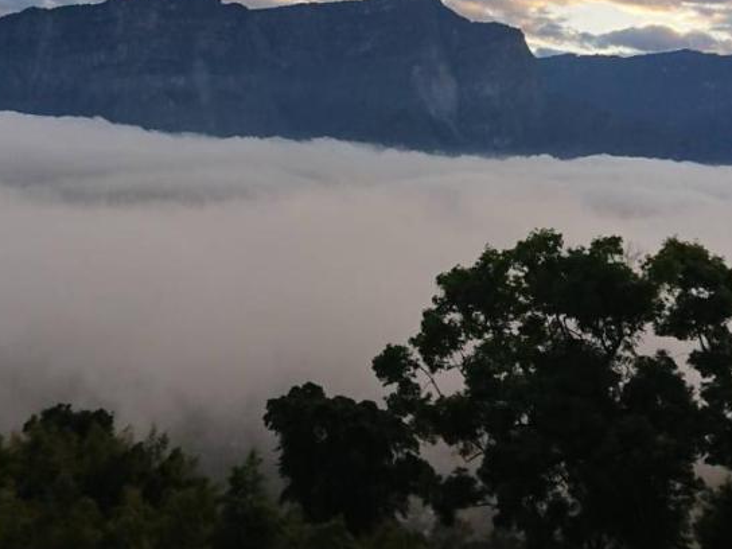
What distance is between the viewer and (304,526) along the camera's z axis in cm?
4293

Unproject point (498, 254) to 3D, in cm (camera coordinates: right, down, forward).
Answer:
(451, -68, 3344)

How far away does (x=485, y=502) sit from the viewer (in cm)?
3418

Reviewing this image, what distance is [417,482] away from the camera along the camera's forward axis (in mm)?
50581

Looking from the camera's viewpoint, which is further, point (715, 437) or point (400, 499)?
point (400, 499)

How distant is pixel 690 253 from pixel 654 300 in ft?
6.21

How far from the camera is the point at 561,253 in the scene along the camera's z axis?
108ft

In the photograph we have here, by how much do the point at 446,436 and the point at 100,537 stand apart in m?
15.1

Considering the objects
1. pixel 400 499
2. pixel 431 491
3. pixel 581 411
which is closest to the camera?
pixel 581 411

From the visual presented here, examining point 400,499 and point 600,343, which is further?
point 400,499

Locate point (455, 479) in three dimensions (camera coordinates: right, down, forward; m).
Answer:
(3.06, 6.97, 34.11)

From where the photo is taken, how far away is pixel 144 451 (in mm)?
55589

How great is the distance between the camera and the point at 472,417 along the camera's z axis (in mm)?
34129

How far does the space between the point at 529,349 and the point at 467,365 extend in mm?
2338

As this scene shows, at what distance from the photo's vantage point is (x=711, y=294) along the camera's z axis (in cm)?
3143

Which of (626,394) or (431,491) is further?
(431,491)

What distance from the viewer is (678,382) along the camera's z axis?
3171 centimetres

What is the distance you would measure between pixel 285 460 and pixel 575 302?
992 inches

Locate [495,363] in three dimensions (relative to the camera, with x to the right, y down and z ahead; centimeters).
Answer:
(429, 293, 3271)

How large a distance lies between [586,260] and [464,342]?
18.8 feet

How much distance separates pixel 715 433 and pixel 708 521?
126 inches

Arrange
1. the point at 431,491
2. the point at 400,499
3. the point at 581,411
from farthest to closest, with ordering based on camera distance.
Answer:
the point at 400,499 > the point at 431,491 > the point at 581,411

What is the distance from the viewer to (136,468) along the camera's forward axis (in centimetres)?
5416
